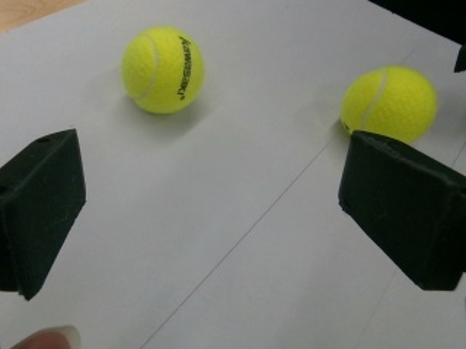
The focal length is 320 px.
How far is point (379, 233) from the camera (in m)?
0.085
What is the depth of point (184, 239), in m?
0.212
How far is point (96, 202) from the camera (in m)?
0.218
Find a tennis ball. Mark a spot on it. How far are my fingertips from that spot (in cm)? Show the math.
Where the fingertips would meet: pixel (206, 160), depth: about 10.8 cm
Tennis ball: pixel (163, 67), depth: about 22.4 cm
Ahead = object depth - fingertip depth = 22.4 - 10.8 = 11.6 cm
Right of the fingertips: about -2.5 cm
Down from the fingertips: about -7.1 cm
Straight-line distance = sqrt(ahead^2 + right^2 + down^2) = sqrt(11.6^2 + (-2.5)^2 + (-7.1)^2) = 13.8 cm
